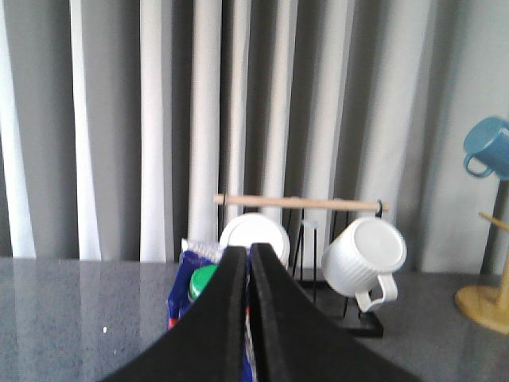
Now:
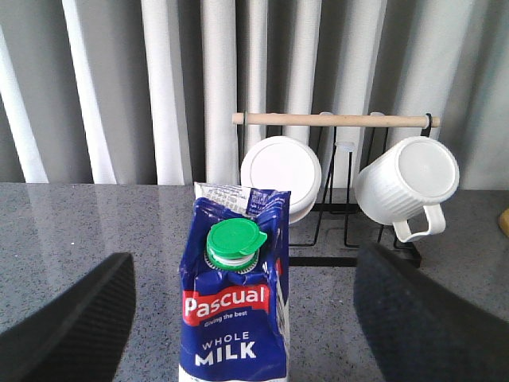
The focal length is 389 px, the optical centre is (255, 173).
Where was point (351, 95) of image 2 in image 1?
[317, 183]
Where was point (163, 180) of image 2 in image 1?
[146, 257]
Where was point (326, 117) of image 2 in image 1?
[294, 200]
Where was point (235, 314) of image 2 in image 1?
hidden
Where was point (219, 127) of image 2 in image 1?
[202, 208]
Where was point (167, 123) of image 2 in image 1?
[155, 203]
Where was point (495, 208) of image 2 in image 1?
[451, 288]
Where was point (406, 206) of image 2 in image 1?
[364, 276]
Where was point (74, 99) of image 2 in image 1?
[72, 180]
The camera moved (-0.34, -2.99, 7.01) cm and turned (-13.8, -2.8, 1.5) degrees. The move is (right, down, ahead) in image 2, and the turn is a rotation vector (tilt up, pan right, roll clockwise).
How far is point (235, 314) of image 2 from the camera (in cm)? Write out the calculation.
Same point in image 1: hidden, so can't triangulate
Estimated depth ≈ 22.3 cm
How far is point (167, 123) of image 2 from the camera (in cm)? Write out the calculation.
Same point in image 1: (155, 203)
Lens distortion: small
With the camera's turn undone = (155, 203) rotated by (13.8, 2.8, -1.5) degrees = (174, 111)
Parallax in y = 111 - 123 = -12 px
Pixels from centre = 111 - 173 = -62 px
Depth = (focal length * move down - pixels from centre * move ahead) / parallax = (389 * (-2.99) - (-62) * 7.01) / (-12) = (-1163.11 - (-434.62)) / (-12) = -728.49 / (-12) = 60.7 cm
